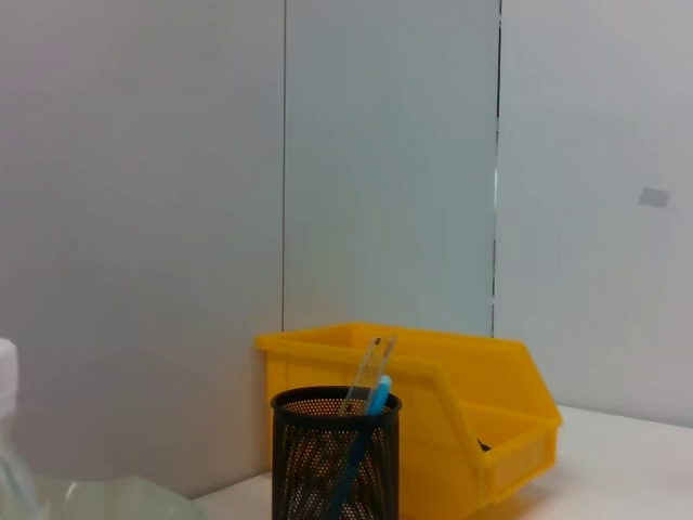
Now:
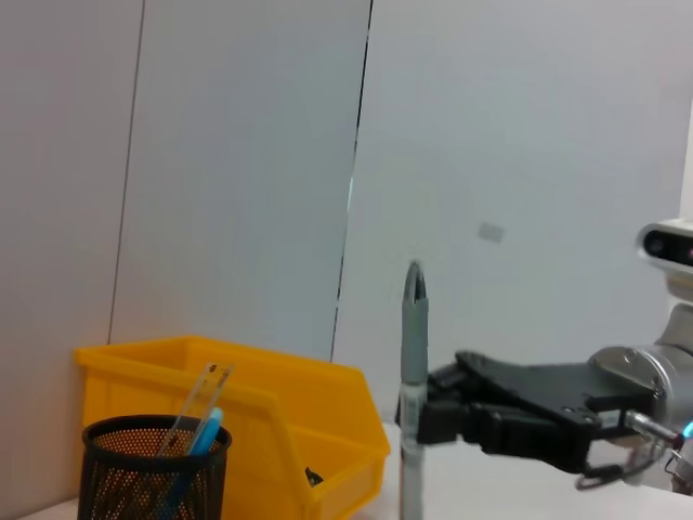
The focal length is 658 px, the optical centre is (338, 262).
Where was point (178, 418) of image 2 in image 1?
[350, 388]
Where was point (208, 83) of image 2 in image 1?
[349, 84]
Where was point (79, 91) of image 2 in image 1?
[239, 105]
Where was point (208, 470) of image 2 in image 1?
[384, 428]
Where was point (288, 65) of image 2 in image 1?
[423, 56]
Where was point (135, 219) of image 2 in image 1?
[296, 216]
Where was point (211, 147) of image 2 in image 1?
[357, 144]
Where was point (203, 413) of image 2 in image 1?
[372, 383]
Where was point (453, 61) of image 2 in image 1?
[594, 26]
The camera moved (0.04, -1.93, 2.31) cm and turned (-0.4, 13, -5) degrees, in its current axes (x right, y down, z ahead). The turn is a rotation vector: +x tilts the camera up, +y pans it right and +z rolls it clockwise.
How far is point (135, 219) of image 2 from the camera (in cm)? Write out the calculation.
In image 1: (296, 216)
Lens distortion: small
Without the rotation = (296, 216) rotated by (0.4, -13, 5) degrees = (146, 199)
Shift in y = 199 − 219 = -20 px
Pixels from centre = 199 − 262 = -63 px
Depth = (focal length × move down − pixels from centre × move ahead) / shift = (658 × (-1.93) − (-63) × 2.31) / (-20) = (-1269.94 − (-145.53)) / (-20) = -1124.41 / (-20) = 56.2 cm
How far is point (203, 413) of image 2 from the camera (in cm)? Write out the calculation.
In image 1: (372, 383)
Lens distortion: small
Without the rotation = (372, 383) rotated by (0.4, -13, 5) degrees = (211, 376)
Shift in y = 376 − 413 = -37 px
Pixels from centre = 376 − 262 = 114 px
Depth = (focal length × move down − pixels from centre × move ahead) / shift = (658 × (-1.93) − 114 × 2.31) / (-37) = (-1269.94 − 263.34) / (-37) = -1533.28 / (-37) = 41.4 cm
